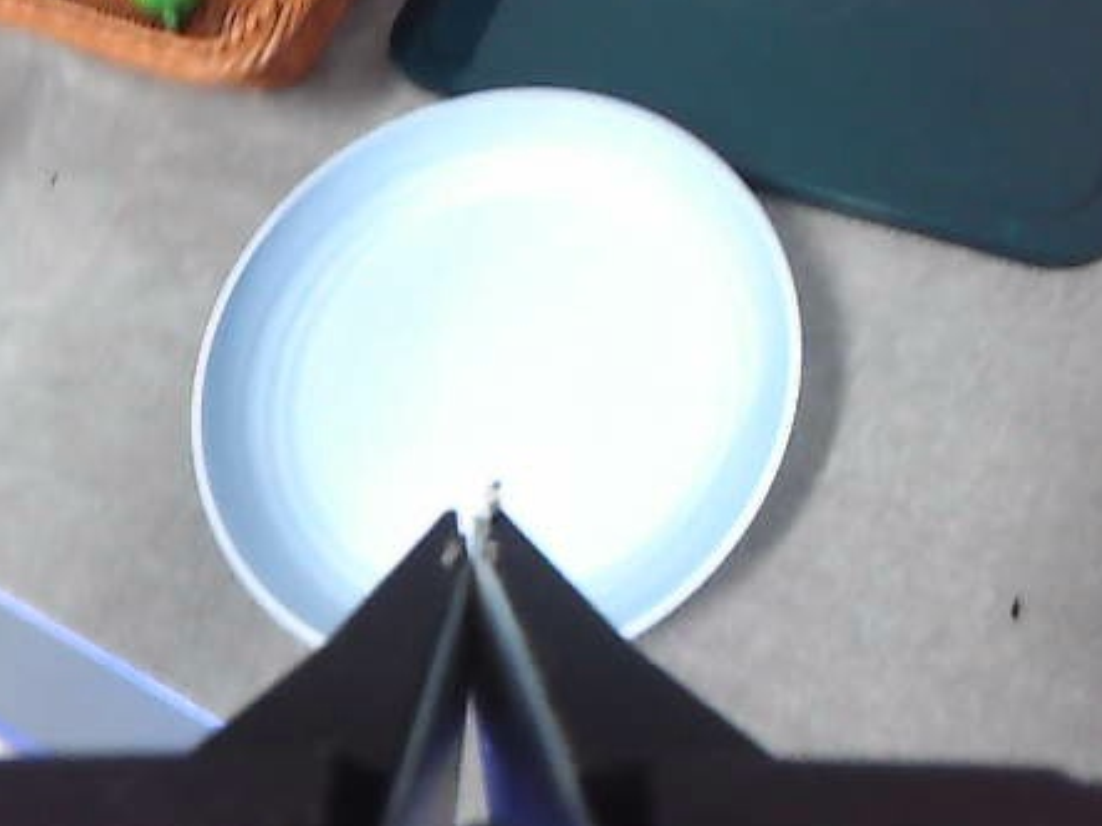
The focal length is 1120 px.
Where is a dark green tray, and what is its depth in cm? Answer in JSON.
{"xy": [931, 21], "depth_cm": 37.5}
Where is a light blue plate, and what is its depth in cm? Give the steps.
Pixel: (528, 289)
Edges: (198, 370), (800, 356)
Size in the image = sqrt((800 - 198)^2 + (370 - 356)^2) = 602 px
Physical size: about 19.7 cm
Distance from the camera = focal length * physical size / size in the image = 1120 * 19.7 / 602 = 36.7 cm
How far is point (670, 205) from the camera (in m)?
0.375
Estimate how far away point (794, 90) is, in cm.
38.1
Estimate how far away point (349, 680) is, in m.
0.089
